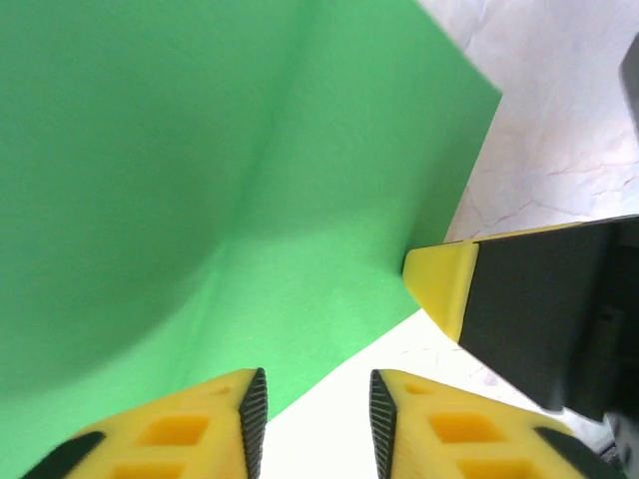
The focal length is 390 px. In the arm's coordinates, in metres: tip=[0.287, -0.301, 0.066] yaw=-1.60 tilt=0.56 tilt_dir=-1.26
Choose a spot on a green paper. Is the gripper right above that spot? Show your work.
Green paper: pixel (225, 170)
Going straight down, the gripper lands at: (241, 309)
Gap right in the picture ≈ -0.002 m
Gap up in the picture ≈ 0.048 m
Picture right, in the arm's axes = (cos(yaw), sin(yaw)) = (cos(-1.60), sin(-1.60)) = (-0.029, -1.000)
Picture up, in the arm's axes = (-sin(yaw), cos(yaw)) = (1.000, -0.029)
Move = gap right * picture right + gap up * picture up = -0.002 * (-0.029, -1.000) + 0.048 * (1.000, -0.029) = (0.048, 0.001) m
Target = tip + move = (0.287, -0.301) + (0.048, 0.001) = (0.335, -0.300) m
Distance to move = sqrt(0.048^2 + 0.001^2) = 0.048 m
Lined up (within 0.02 m)? 0.048 >= 0.02, so no
